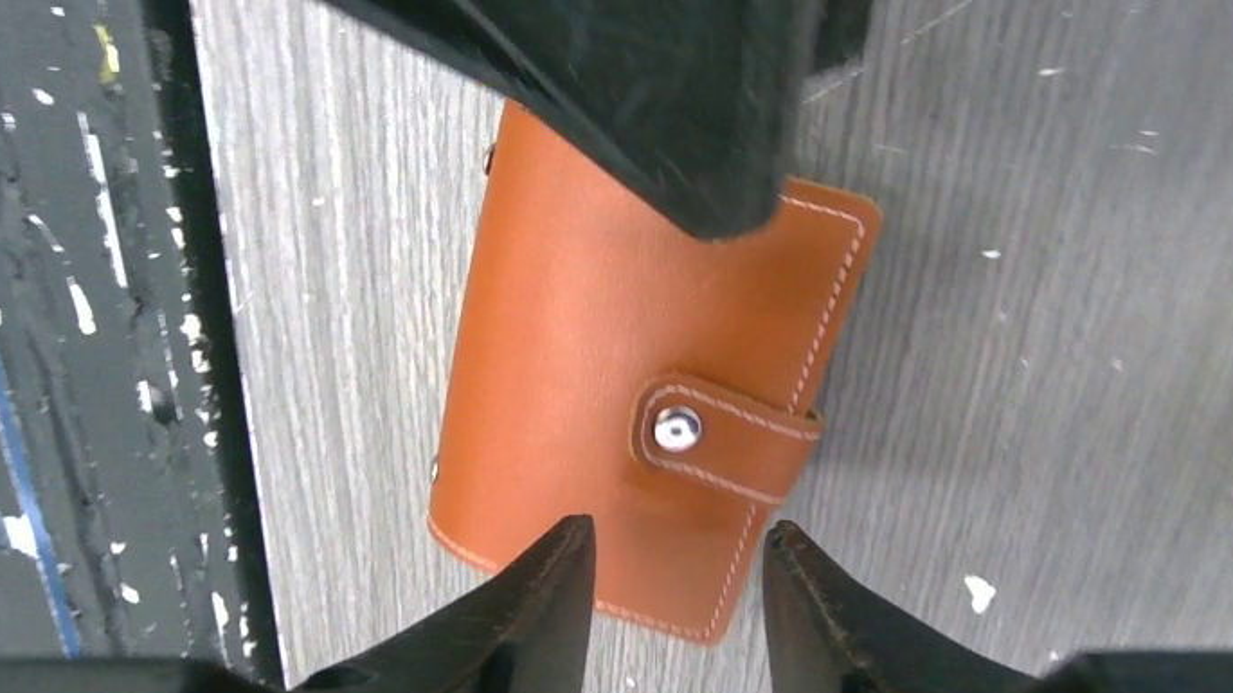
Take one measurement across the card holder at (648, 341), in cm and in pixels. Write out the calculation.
Physical size: about 7.7 cm
Opposite edges: (460, 334), (822, 430)
Apparent size = sqrt((822 - 460)^2 + (430 - 334)^2) = 375 px
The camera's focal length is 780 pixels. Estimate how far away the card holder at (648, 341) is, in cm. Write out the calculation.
Distance = focal length * physical size / apparent size = 780 * 7.7 / 375 = 16.0 cm
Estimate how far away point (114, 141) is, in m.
0.174
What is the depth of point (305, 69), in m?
0.162
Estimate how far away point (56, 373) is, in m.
0.201
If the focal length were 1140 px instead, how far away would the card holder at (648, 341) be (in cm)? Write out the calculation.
Distance = focal length * physical size / apparent size = 1140 * 7.7 / 375 = 23.4 cm
